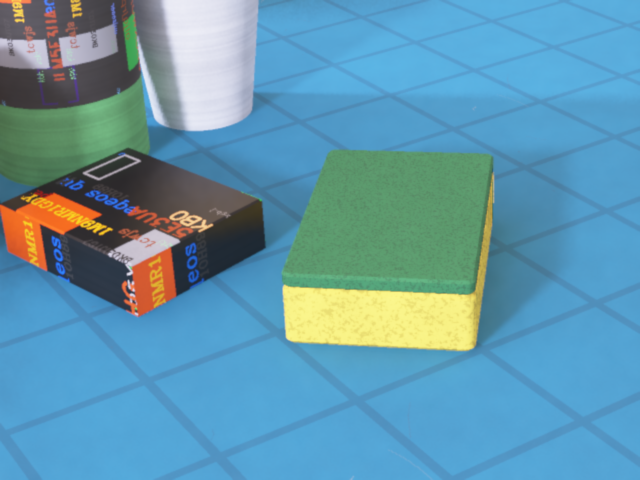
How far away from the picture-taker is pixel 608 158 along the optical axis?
0.661 meters

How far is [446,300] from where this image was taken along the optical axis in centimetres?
51.1

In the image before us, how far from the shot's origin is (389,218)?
0.552m

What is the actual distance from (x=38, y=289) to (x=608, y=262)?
23.4cm

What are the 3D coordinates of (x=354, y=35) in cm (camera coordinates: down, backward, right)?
(-12.0, -82.3, 2.0)

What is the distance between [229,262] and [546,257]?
13.1 centimetres

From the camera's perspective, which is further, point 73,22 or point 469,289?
point 73,22

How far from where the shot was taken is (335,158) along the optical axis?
603mm

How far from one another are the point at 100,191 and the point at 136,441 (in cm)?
15.2

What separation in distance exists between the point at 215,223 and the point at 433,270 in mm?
103

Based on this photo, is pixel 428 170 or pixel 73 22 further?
pixel 73 22

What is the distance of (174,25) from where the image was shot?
0.679 m

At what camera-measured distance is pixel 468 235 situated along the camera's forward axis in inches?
21.11

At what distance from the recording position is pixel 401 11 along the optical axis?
85.6 centimetres

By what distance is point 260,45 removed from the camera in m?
0.817

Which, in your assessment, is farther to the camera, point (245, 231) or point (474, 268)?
point (245, 231)

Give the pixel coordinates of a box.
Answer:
(134, 229)

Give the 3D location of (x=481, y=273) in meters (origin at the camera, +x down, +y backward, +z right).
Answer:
(0.013, -0.541, 0.062)
